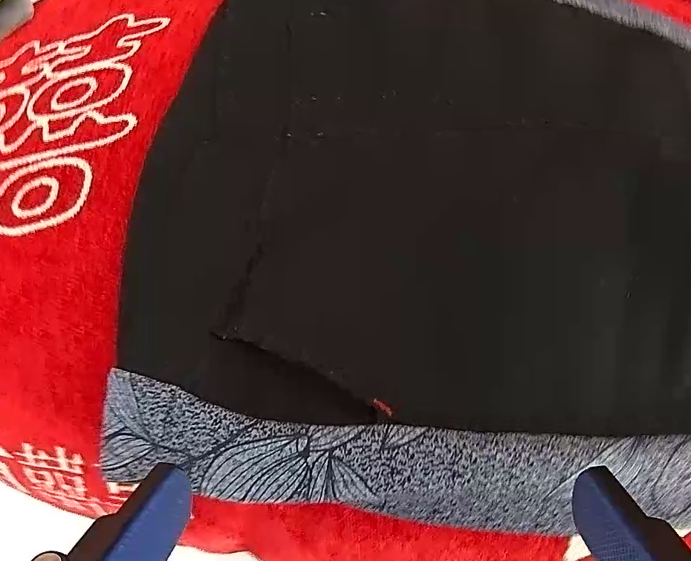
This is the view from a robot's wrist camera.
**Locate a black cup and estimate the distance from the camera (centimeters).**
black cup not found

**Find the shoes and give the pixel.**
not in the image

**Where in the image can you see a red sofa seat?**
[3, 289]

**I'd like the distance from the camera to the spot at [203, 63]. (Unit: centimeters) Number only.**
24.2

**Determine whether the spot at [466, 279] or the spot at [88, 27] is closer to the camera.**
spot at [466, 279]

